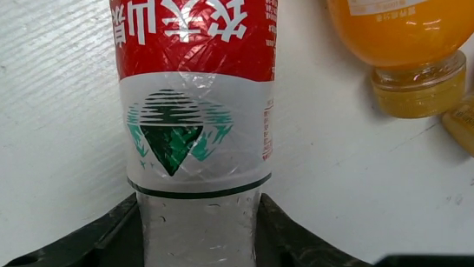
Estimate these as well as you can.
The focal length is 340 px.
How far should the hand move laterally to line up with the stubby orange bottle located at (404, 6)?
7.5 cm to the right.
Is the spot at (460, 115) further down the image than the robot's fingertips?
No.
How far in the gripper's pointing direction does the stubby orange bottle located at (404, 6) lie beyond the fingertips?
4.1 cm.
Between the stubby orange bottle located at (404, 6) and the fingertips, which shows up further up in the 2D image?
The stubby orange bottle located at (404, 6).
